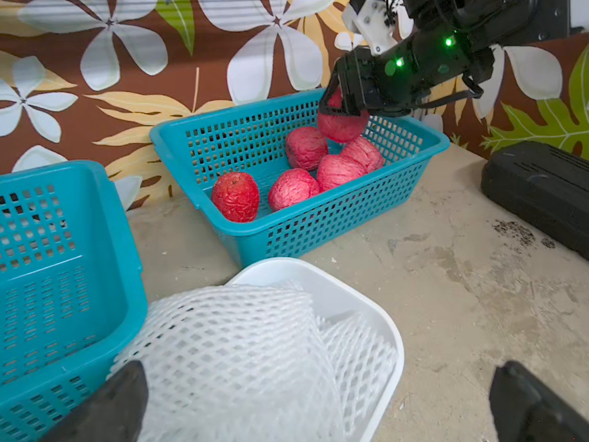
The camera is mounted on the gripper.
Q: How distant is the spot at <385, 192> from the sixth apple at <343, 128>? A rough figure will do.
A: The actual distance between the sixth apple at <343, 128> and the spot at <385, 192> is close to 107 mm.
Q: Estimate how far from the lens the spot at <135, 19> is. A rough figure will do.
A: The picture puts the spot at <135, 19> at a depth of 428 mm.
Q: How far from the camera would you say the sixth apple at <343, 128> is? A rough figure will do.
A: The distance between the lens and the sixth apple at <343, 128> is 494 mm.
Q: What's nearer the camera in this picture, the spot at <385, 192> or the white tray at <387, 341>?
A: Comparing how far the spot at <385, 192> and the white tray at <387, 341> are from the camera, the nearer is the white tray at <387, 341>.
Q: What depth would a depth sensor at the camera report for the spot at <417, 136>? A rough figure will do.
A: The spot at <417, 136> sits 513 mm from the camera.
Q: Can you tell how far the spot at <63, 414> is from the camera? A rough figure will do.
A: The range from the camera to the spot at <63, 414> is 284 mm.
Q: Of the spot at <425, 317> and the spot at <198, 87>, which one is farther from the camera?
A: Of the spot at <198, 87> and the spot at <425, 317>, the one farther from the camera is the spot at <198, 87>.
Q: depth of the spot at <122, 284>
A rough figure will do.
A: Looking through the camera, the spot at <122, 284> is about 282 mm away.
